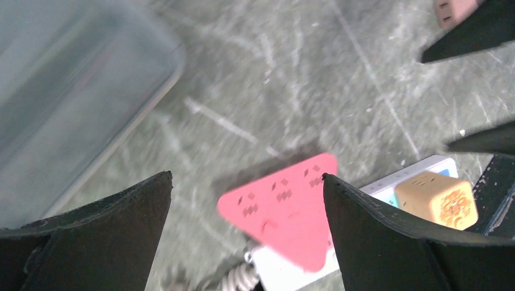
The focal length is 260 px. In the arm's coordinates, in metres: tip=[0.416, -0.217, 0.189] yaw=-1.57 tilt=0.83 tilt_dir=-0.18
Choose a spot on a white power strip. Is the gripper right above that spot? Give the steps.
White power strip: pixel (283, 276)
Where the gripper would land: (225, 150)
Error right in the picture ≈ 0.071 m
Error up in the picture ≈ -0.157 m
Picture right, in the arm's axes = (cos(yaw), sin(yaw)) = (cos(-1.57), sin(-1.57)) = (0.001, -1.000)
Picture up, in the arm's axes = (-sin(yaw), cos(yaw)) = (1.000, 0.001)
Move = error right · picture right + error up · picture up = 0.071 · (0.001, -1.000) + (-0.157) · (1.000, 0.001) = (-0.157, -0.071) m
New position = tip + move = (0.416, -0.217) + (-0.157, -0.071) = (0.259, -0.288) m
Distance to move = √((-0.157)² + (-0.071)²) = 0.172 m
Lined up (within 0.02 m)? 0.172 ≥ 0.02, so no
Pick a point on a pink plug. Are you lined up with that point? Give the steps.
Pink plug: pixel (449, 12)
Where the gripper would land: (225, 150)
Error right in the picture ≈ 0.289 m
Error up in the picture ≈ 0.182 m
Picture right, in the arm's axes = (cos(yaw), sin(yaw)) = (cos(-1.57), sin(-1.57)) = (0.001, -1.000)
Picture up, in the arm's axes = (-sin(yaw), cos(yaw)) = (1.000, 0.001)
Move = error right · picture right + error up · picture up = 0.289 · (0.001, -1.000) + 0.182 · (1.000, 0.001) = (0.182, -0.289) m
New position = tip + move = (0.416, -0.217) + (0.182, -0.289) = (0.598, -0.506) m
Distance to move = √(0.182² + (-0.289)²) = 0.342 m
Lined up (within 0.02 m)? 0.342 ≥ 0.02, so no
